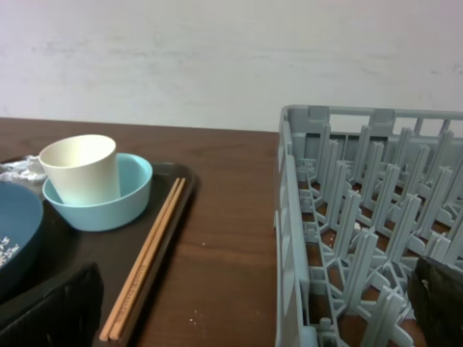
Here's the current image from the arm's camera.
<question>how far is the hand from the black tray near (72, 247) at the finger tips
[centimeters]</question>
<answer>31.0</answer>
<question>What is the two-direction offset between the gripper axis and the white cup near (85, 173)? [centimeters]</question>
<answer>left 17.0; down 6.2</answer>
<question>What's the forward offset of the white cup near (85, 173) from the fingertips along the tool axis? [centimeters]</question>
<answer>21.4</answer>
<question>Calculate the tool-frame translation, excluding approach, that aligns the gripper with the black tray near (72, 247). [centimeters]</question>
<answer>left 19.3; down 14.1</answer>
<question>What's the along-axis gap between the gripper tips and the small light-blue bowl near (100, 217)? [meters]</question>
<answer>0.218</answer>
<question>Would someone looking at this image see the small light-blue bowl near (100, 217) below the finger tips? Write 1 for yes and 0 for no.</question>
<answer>0</answer>
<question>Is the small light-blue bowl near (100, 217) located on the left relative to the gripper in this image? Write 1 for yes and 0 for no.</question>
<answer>1</answer>
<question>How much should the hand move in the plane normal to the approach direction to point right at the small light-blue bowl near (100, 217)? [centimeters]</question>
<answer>left 16.7; down 11.7</answer>
